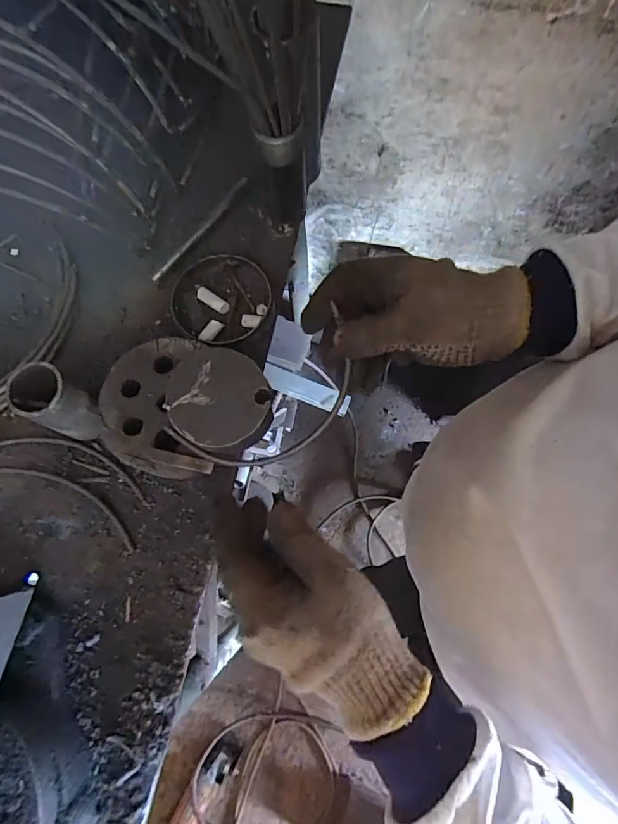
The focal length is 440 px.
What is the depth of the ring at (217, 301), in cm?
40.6
